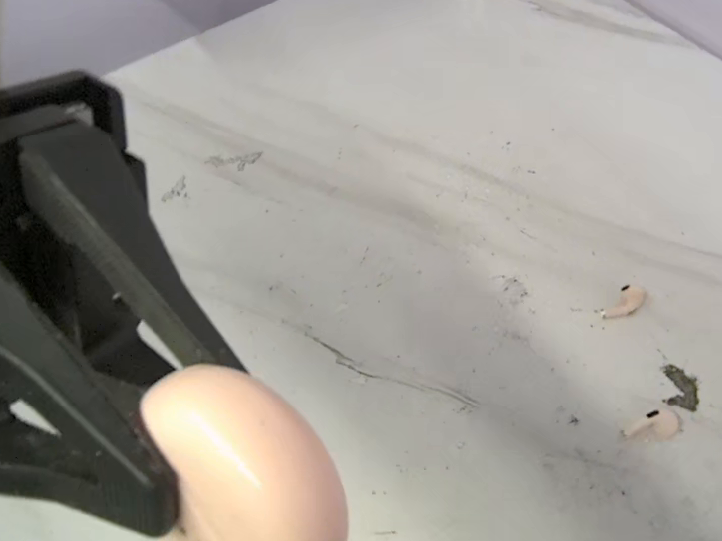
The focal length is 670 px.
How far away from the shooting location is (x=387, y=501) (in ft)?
1.26

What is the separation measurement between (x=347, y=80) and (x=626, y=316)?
0.32 m

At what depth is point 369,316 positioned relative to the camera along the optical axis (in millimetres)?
463

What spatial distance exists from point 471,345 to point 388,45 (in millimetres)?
322

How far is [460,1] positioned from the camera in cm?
68.4

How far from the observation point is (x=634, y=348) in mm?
432

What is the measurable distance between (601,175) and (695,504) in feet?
0.82

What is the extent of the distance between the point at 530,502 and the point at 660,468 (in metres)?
0.08

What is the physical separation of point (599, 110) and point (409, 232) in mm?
207

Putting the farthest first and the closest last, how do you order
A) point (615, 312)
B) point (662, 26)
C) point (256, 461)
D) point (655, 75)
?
point (662, 26)
point (655, 75)
point (615, 312)
point (256, 461)

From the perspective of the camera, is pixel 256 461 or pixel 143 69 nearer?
pixel 256 461

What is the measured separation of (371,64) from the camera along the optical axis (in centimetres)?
63.0

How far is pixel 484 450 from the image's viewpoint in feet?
1.31

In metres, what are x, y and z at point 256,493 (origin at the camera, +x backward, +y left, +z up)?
(-0.115, 0.018, -0.036)

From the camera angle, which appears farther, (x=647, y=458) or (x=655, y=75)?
(x=655, y=75)

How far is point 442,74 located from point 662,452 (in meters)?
0.36

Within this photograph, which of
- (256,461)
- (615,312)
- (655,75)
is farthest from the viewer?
(655,75)

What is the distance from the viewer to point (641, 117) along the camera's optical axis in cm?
56.5

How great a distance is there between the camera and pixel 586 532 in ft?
1.20

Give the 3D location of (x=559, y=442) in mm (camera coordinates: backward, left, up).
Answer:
(-397, -121, -97)

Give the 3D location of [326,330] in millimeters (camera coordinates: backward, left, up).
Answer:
(-457, 22, -39)

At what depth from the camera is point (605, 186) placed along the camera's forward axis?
20.45 inches
